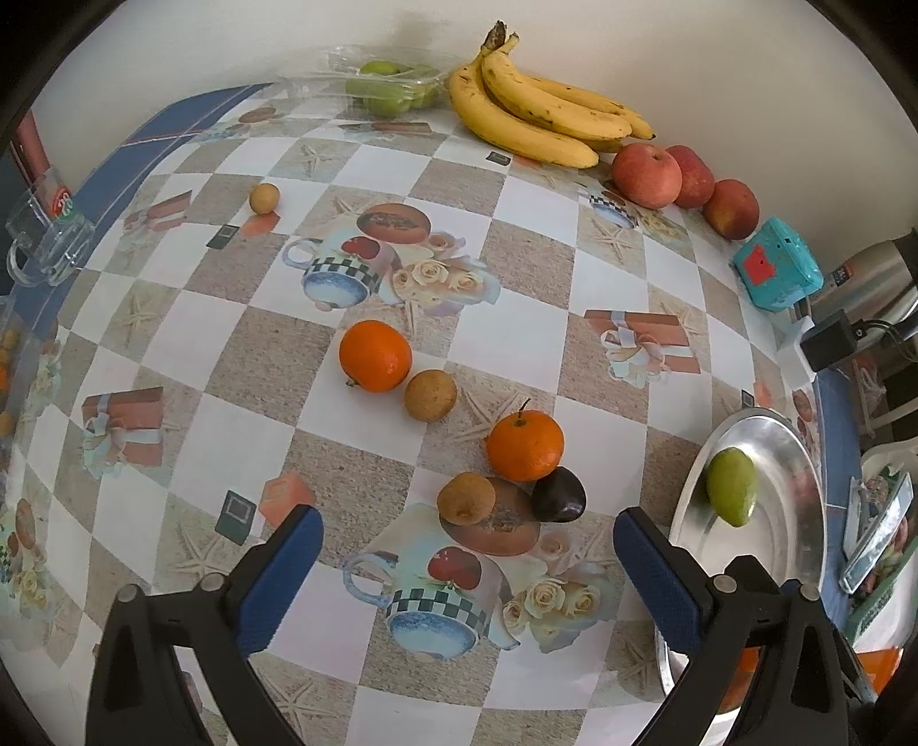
If you walked around to the far side and faced the camera, would the orange at (524, 446) be on your right or left relative to the green mango at (731, 486)?

right

Would the right arm have the shorter reach to the green mango at (731, 486), if arms stood at the photo's left and right edges?

yes

Which side of the orange at (524, 446), right or left as the camera sees it, would you poke so that it slides farther from the small brown fruit at (264, 198)?

left

Measuring how far the dark fruit at (557, 496) is from the small brown fruit at (264, 198), with the tape's end hooked on the small brown fruit at (264, 198), which way does the tape run across the photo: left or right?

right

